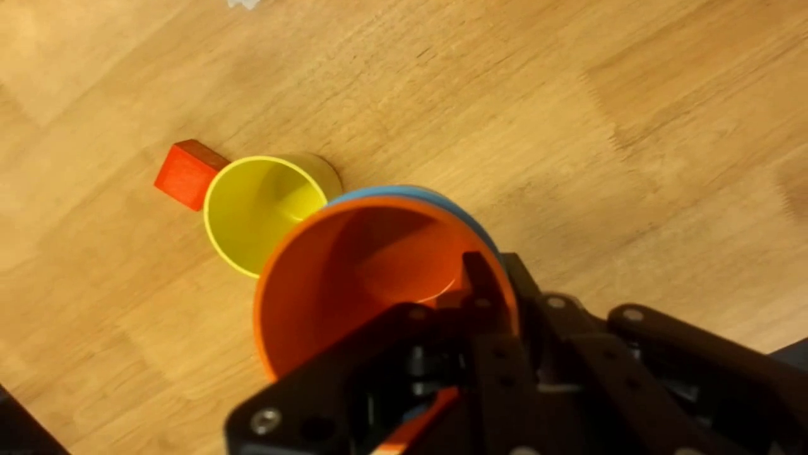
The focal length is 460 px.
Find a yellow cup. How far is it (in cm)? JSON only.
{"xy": [267, 190], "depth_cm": 34.6}
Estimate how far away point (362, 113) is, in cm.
33.5
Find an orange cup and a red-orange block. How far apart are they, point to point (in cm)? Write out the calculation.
Orange cup: at (368, 258), depth ≈ 22.1 cm
Red-orange block: at (194, 163), depth ≈ 32.6 cm
Gap in the image plane ≈ 14.4 cm
Depth gap = 32.6 − 22.1 = 10.5 cm
Straight-line distance = √(gap in the image plane² + depth gap²) = √(14.4² + 10.5²) = 17.8 cm
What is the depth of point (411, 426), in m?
0.119
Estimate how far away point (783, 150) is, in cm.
32.0
